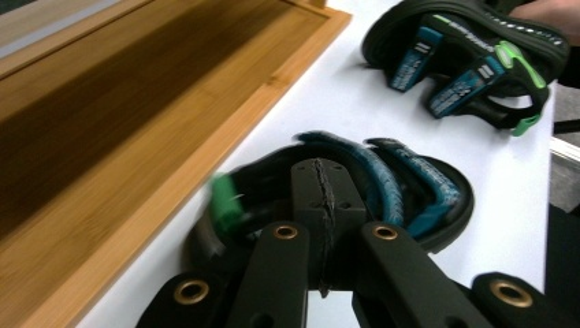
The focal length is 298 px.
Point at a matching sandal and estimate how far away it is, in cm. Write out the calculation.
Position in the image: (471, 62)
Edges: (374, 25), (549, 95)
Apparent size = sqrt((549 - 374)^2 + (95 - 25)^2) = 188 px
Real size ≈ 16.4 cm
Depth = focal length * real size / apparent size = 298 * 16.4 / 188 = 26.0 cm
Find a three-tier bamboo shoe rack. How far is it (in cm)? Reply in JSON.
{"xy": [138, 103], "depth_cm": 26.3}
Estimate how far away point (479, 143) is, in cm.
27.9
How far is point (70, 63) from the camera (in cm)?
28.2
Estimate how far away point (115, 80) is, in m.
0.276
